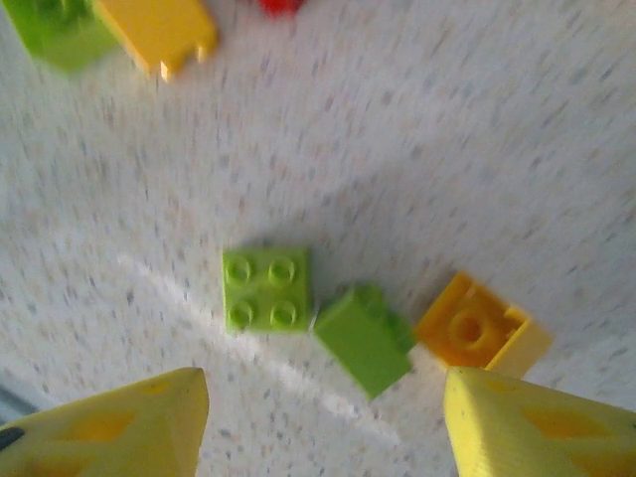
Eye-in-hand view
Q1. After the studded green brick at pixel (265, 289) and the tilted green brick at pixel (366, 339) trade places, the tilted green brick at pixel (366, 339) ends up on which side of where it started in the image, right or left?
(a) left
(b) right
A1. a

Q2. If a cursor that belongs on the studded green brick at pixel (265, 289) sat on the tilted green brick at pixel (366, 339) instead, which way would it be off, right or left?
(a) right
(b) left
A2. a

